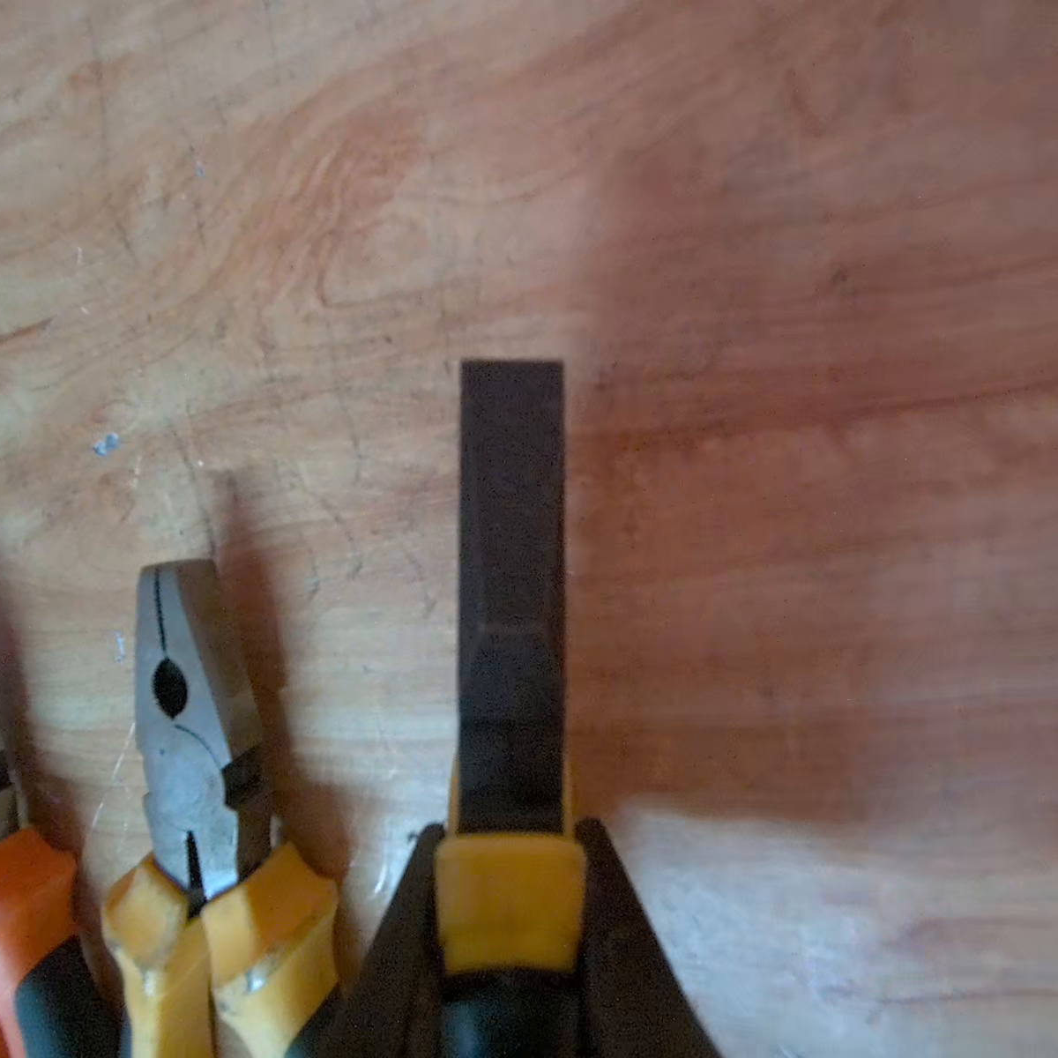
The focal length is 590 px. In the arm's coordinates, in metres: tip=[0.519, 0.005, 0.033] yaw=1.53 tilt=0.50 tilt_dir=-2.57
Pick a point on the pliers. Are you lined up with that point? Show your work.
Pliers: pixel (221, 912)
Where the gripper would land: (517, 856)
Gap right in the picture ~ -0.060 m
Gap up in the picture ~ -0.021 m
Picture right, in the arm's axes = (cos(yaw), sin(yaw)) = (cos(1.53), sin(1.53)) = (0.041, 0.999)
Picture up, in the arm's axes = (-sin(yaw), cos(yaw)) = (-0.999, 0.041)
Move = gap right * picture right + gap up * picture up = -0.060 * (0.041, 0.999) + (-0.021) * (-0.999, 0.041) = (0.019, -0.061) m
Target = tip + move = (0.519, 0.005) + (0.019, -0.061) = (0.538, -0.056) m
Length of the move = sqrt(0.019**2 + (-0.061)**2) = 0.064 m
Lined up (within 0.02 m)? 0.064 >= 0.02, so no
